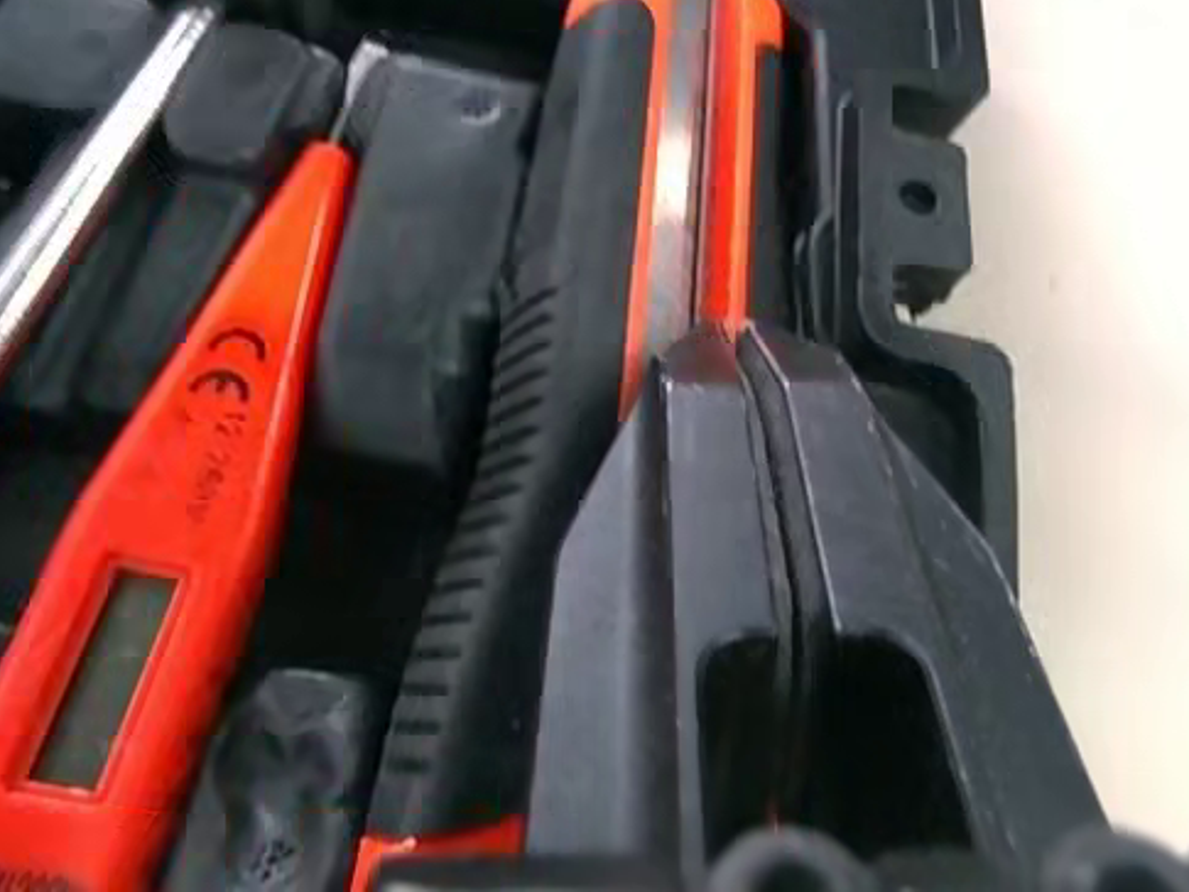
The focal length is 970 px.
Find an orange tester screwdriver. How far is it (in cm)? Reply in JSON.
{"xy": [60, 795], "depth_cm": 7.6}
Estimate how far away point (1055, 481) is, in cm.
12.3
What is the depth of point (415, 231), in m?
0.106
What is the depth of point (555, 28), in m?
0.139
